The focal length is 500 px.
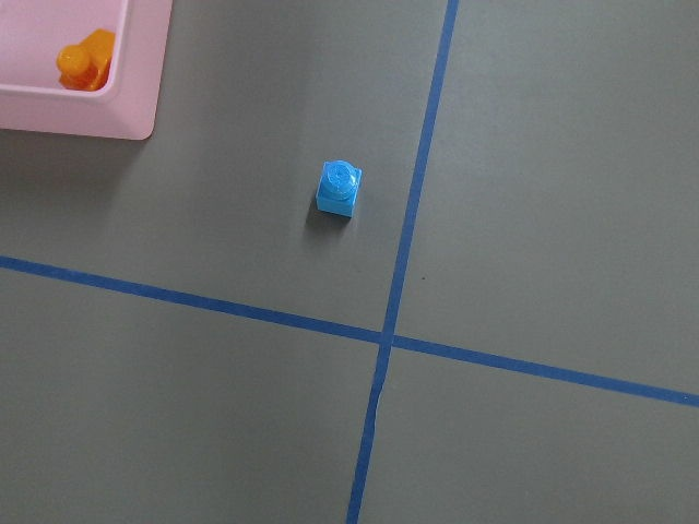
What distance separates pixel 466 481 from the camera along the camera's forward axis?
406mm

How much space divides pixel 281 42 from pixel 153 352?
0.295 m

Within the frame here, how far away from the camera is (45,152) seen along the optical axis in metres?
0.436

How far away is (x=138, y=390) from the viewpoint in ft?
1.338

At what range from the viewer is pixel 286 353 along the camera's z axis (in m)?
0.417

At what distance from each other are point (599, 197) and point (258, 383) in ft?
1.101

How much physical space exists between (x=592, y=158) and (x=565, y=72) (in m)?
0.085

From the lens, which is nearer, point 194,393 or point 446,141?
point 194,393

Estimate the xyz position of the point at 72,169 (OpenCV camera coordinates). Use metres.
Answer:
(-0.240, -0.078, 0.434)

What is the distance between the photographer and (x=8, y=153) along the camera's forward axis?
1.426ft

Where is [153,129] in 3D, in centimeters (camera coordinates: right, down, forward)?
(-17.3, -11.5, 44.2)

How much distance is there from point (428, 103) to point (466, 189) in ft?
0.283

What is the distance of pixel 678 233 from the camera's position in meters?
0.444

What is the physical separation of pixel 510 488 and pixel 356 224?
250 mm

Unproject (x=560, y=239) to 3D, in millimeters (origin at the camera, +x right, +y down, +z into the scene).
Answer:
(183, -18, 439)

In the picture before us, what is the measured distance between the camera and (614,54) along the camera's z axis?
1.538 feet

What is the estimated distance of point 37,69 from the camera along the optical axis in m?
0.446

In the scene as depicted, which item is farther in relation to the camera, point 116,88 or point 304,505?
point 304,505

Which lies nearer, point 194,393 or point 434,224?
point 194,393

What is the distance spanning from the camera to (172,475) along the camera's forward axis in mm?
399

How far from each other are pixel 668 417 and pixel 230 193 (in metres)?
0.414

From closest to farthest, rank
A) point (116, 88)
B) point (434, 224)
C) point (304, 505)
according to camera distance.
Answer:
point (116, 88) < point (304, 505) < point (434, 224)

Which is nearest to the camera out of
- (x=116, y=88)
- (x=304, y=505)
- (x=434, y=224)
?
(x=116, y=88)
